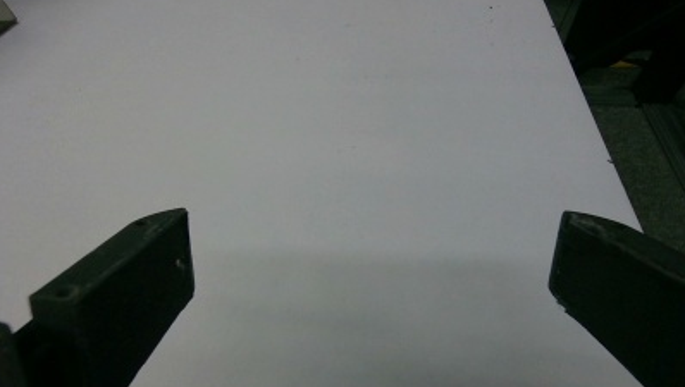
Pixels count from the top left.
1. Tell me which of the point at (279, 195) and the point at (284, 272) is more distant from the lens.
the point at (279, 195)
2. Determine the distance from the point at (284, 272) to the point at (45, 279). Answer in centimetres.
10.5 centimeters
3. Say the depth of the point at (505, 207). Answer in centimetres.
16.2 centimeters
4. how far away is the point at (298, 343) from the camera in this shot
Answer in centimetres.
13.2 centimeters
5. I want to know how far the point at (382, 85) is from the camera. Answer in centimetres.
22.5 centimeters
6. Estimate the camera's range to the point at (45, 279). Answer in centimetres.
15.8 centimeters
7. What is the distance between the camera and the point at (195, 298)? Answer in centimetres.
14.6 centimeters
